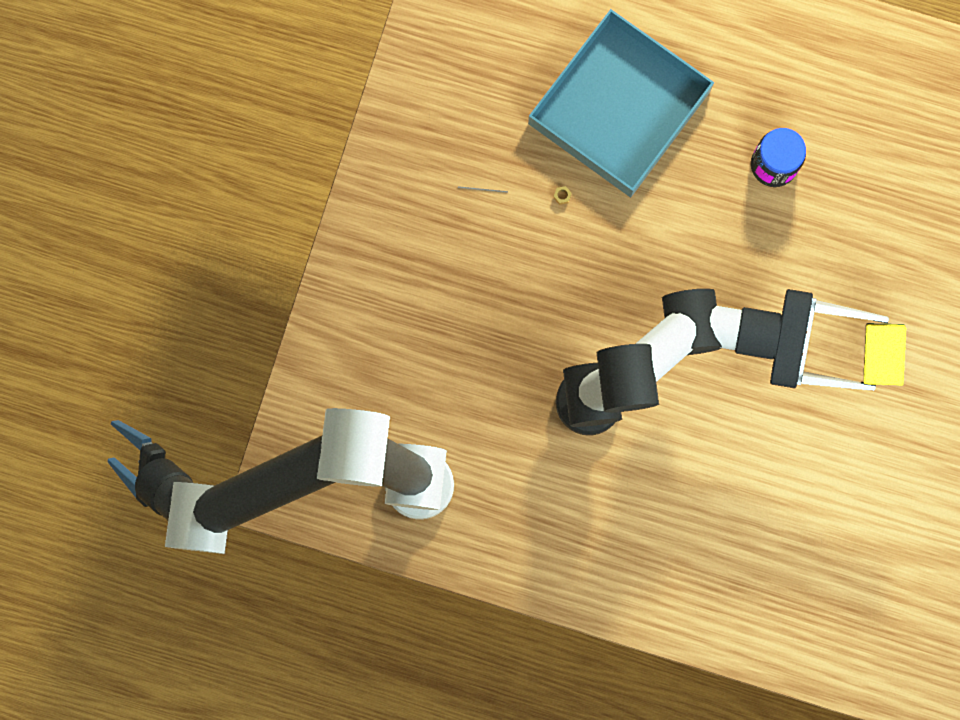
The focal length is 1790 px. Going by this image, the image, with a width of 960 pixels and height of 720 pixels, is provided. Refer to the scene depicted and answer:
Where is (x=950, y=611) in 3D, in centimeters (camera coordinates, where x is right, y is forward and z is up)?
(74.1, 282.7, -39.6)

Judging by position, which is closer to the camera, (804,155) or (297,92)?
(804,155)

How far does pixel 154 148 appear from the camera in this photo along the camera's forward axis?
382.1 centimetres

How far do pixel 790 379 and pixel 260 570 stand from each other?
1.418m

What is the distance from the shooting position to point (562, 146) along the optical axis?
115.09 inches

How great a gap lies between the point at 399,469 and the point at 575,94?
0.822m

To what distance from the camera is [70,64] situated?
384.8 centimetres

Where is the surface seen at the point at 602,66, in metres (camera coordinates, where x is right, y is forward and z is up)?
(0.202, 2.952, 0.483)

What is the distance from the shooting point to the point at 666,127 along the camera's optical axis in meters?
2.937

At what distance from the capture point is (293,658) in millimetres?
3668

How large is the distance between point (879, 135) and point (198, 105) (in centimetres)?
155.3

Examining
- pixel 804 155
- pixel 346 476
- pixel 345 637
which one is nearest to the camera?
pixel 346 476

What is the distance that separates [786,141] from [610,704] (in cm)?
134.5

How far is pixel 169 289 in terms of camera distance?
377.8cm

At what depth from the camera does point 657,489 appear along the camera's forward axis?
2.856m

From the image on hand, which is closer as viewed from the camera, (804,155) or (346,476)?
(346,476)

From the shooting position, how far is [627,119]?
115.72 inches

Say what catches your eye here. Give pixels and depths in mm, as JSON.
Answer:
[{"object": "tray", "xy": [620, 102], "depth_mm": 2943}]
